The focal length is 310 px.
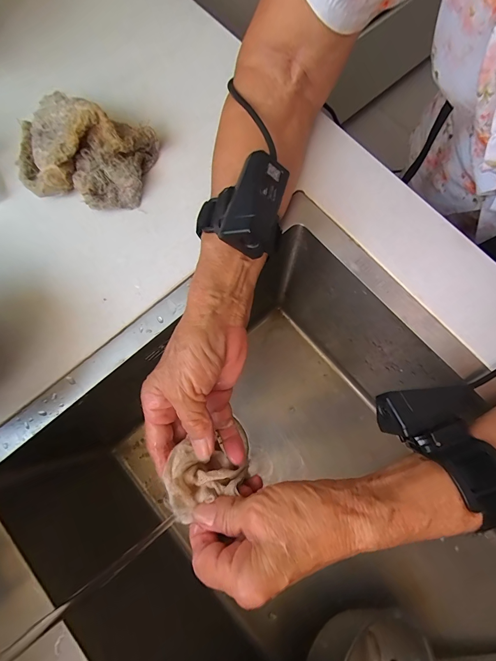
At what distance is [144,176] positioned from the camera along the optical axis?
0.303 meters

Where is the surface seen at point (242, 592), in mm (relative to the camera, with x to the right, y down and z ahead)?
(-3, 149, 179)

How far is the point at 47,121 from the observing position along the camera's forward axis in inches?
11.38

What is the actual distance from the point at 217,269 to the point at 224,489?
166mm

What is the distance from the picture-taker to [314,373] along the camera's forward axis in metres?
0.679

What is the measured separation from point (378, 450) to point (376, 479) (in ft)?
1.560

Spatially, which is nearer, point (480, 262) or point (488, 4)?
point (488, 4)

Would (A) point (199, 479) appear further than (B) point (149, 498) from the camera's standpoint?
No

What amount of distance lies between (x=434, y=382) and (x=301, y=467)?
40.5cm

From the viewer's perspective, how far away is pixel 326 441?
2.133ft

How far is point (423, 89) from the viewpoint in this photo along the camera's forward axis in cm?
125.4

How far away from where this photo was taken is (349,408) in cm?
67.1

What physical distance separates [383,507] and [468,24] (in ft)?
1.006

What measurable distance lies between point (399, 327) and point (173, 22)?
414mm

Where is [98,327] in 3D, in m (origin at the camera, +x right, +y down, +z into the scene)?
(-0.130, -0.003, 0.273)

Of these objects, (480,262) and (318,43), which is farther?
(480,262)

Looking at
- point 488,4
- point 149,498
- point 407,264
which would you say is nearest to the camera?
point 488,4

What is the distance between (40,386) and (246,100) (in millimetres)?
292

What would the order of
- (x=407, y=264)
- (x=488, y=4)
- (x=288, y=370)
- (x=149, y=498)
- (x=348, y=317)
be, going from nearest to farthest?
(x=488, y=4) < (x=407, y=264) < (x=348, y=317) < (x=149, y=498) < (x=288, y=370)

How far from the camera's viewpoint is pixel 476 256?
289mm

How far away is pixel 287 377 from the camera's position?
67.4 cm

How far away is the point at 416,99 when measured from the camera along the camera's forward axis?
1273mm

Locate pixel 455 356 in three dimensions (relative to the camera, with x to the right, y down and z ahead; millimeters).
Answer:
(179, 23, 271)
